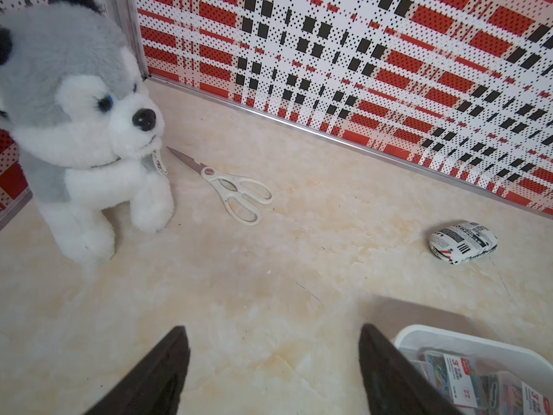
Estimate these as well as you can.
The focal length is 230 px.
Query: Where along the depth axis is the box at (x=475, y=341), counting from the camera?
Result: ~0.288 m
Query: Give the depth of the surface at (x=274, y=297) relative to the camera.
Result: ~0.312 m
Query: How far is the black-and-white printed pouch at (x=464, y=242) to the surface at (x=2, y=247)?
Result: ~0.654 m
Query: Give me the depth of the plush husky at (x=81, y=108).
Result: ~0.163 m
